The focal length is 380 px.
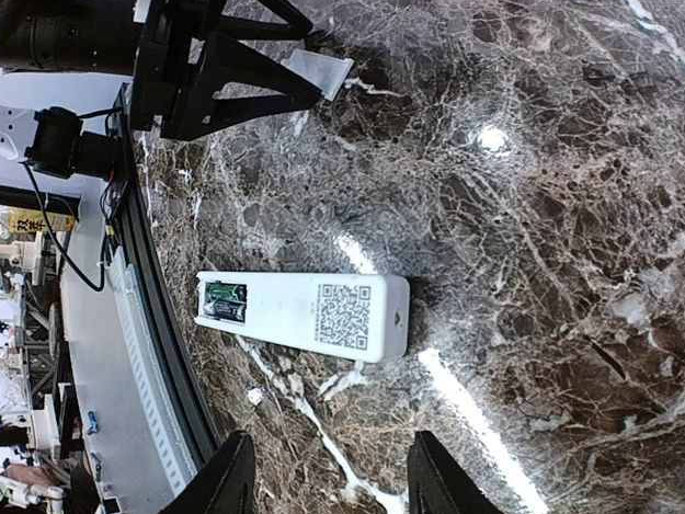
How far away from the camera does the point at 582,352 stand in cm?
11.0

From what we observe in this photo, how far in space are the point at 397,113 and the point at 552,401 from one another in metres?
0.142

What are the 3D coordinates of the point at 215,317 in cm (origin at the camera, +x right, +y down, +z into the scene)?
(-7.8, 3.7, 21.9)

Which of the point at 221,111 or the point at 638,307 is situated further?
the point at 221,111

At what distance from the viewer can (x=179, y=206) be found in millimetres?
312

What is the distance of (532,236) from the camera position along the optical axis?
126mm

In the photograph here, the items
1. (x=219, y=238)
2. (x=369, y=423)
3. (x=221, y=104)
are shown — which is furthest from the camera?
(x=219, y=238)

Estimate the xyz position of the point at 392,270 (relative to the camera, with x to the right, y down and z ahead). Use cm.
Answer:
(2.2, 0.6, 16.5)

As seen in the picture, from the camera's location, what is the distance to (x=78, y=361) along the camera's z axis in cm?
56.8

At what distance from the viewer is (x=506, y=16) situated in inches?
5.31

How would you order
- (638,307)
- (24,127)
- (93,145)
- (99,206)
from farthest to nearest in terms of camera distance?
(99,206)
(93,145)
(24,127)
(638,307)

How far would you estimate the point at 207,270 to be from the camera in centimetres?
26.7

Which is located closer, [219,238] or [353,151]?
[353,151]

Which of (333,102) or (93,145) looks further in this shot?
(93,145)

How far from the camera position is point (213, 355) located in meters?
0.253

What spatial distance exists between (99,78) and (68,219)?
1.086 feet

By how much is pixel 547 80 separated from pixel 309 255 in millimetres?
143

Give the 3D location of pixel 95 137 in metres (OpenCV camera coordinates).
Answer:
(-0.339, -0.166, 0.424)

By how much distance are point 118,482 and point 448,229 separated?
1.800ft

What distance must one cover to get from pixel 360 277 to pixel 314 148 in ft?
0.301

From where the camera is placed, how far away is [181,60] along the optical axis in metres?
0.146

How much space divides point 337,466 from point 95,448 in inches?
21.88

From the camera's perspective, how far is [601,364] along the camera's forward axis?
0.343 ft
